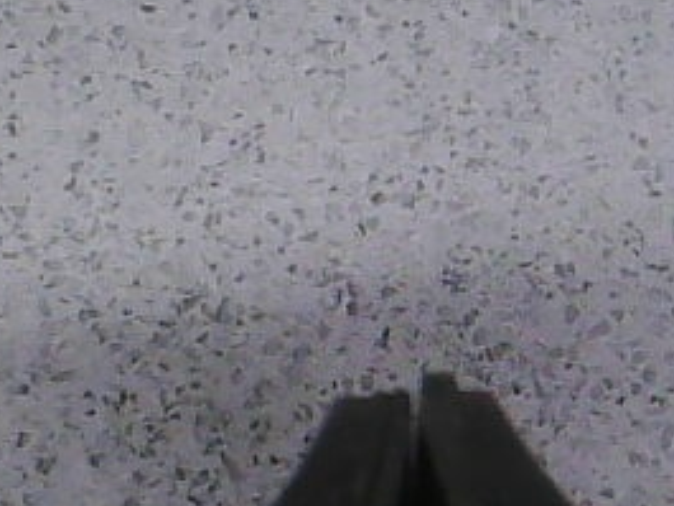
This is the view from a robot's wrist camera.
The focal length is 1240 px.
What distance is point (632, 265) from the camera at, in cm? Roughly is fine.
23 centimetres.
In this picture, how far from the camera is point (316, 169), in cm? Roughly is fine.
24 centimetres.
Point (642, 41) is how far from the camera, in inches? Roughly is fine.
10 inches.
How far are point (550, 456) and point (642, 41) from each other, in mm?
85 millimetres.
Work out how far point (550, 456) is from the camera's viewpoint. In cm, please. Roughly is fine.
22 centimetres.
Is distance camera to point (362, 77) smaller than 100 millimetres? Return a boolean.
False
